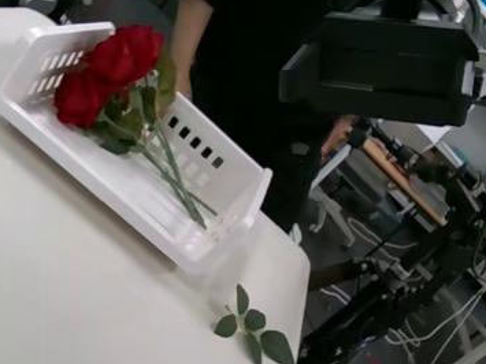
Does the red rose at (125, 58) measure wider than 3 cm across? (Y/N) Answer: Y.
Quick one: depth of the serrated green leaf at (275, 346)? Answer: 75.7 cm.
